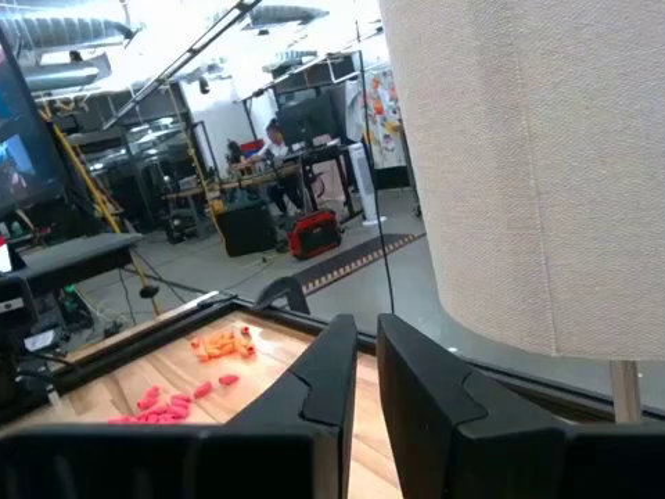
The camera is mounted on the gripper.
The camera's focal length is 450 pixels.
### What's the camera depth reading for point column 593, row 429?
From the viewpoint of this photo, point column 593, row 429 is 0.037 metres away.

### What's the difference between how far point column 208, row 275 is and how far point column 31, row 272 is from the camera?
Point column 208, row 275 sits deeper in the scene than point column 31, row 272, by 3.196 metres.

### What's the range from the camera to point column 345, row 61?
In this image, the depth of point column 345, row 61 is roughly 4.947 metres.

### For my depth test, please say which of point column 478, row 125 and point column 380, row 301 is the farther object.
Measured from the camera, the farther of point column 478, row 125 and point column 380, row 301 is point column 380, row 301.

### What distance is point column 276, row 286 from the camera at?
The camera is separated from point column 276, row 286 by 0.759 metres.

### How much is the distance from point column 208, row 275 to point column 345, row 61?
As the crow flies, point column 208, row 275 to point column 345, row 61 is 2.756 metres.

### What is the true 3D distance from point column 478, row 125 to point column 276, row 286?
A string stretched from point column 478, row 125 to point column 276, row 286 would measure 0.633 metres.

